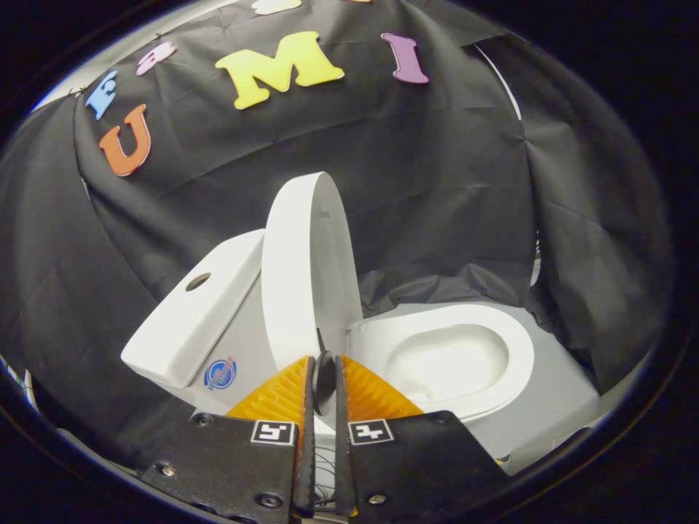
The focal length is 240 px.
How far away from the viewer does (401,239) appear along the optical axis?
3.444 ft

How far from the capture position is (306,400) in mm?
89

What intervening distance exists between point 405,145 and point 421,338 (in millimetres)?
774

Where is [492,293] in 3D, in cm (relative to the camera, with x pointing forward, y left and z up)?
(103.7, -74.4, -18.1)

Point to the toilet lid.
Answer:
[306, 269]

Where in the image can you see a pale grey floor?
(553, 397)

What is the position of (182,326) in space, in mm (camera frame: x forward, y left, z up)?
(203, 184, -83)

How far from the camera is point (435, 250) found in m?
1.106

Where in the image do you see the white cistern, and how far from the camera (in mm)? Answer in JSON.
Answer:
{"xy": [196, 313], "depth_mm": 220}

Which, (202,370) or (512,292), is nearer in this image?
(202,370)

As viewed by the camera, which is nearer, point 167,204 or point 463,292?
point 167,204

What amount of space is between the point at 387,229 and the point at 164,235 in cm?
99.6

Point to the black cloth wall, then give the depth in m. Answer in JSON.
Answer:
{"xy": [437, 182], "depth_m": 0.901}

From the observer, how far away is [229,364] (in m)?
0.229

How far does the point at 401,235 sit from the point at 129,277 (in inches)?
53.02

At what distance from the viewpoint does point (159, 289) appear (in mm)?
902

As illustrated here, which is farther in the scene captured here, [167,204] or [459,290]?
[459,290]

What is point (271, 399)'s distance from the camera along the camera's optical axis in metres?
0.085

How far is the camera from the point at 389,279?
3.904 feet

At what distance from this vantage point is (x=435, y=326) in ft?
1.595

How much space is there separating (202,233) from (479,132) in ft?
4.144
